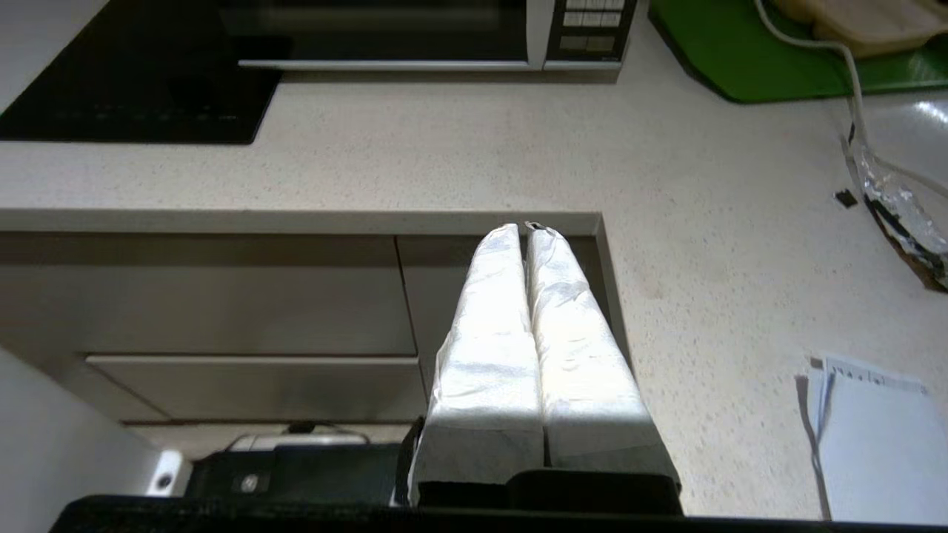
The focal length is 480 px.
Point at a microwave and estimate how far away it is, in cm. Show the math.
Pixel: (415, 33)
Edges: (229, 35), (627, 35)
Span in the image = 627 - 229 = 398 px
Physical span ≈ 47.0 cm
Distance from the camera = focal length · physical span / span in the image = 480 · 47.0 / 398 = 56.7 cm
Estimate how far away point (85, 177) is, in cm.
53.4
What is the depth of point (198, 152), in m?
0.554
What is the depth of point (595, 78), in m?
0.627
